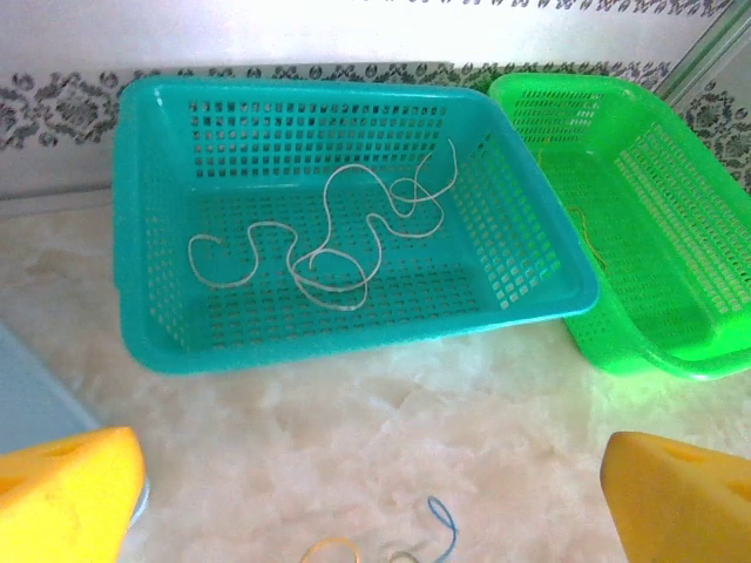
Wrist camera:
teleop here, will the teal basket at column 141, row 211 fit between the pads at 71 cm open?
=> Yes.
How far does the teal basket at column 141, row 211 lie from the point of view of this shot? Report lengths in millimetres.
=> 316
